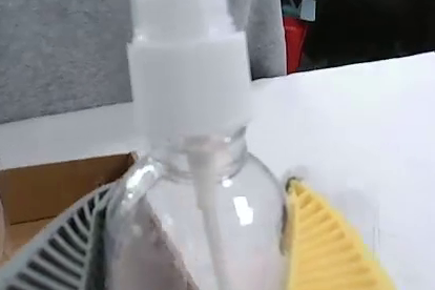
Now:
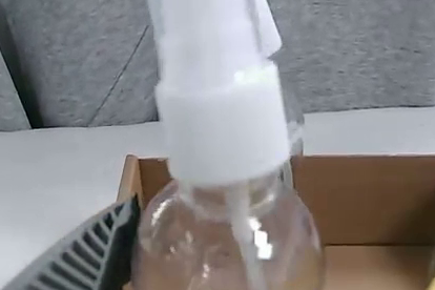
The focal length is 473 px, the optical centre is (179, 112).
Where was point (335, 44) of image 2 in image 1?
[70, 67]
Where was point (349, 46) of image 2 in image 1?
[81, 68]
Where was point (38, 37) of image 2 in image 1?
out of view
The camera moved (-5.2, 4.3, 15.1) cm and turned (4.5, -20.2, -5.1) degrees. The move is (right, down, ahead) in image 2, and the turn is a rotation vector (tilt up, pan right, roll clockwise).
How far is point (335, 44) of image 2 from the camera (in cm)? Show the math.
Same point in image 1: (70, 67)
Lens distortion: small
Without the rotation = (70, 67) rotated by (-4.5, 20.2, 5.1) degrees = (242, 103)
Parallax in x = 242 − 335 = -93 px
Pixels from centre = 242 − 179 = 63 px
Depth = (focal length × move right − pixels from centre × move ahead) / parallax = (473 × (-5.2) − 63 × 15.1) / (-93) = (-2459.6 − 951.3) / (-93) = -3410.9 / (-93) = 36.7 cm
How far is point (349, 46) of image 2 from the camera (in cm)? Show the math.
Same point in image 1: (81, 68)
Lens distortion: small
Without the rotation = (81, 68) rotated by (-4.5, 20.2, 5.1) degrees = (252, 105)
Parallax in x = 252 − 349 = -97 px
Pixels from centre = 252 − 179 = 73 px
Depth = (focal length × move right − pixels from centre × move ahead) / parallax = (473 × (-5.2) − 73 × 15.1) / (-97) = (-2459.6 − 1102.3) / (-97) = -3561.9 / (-97) = 36.7 cm
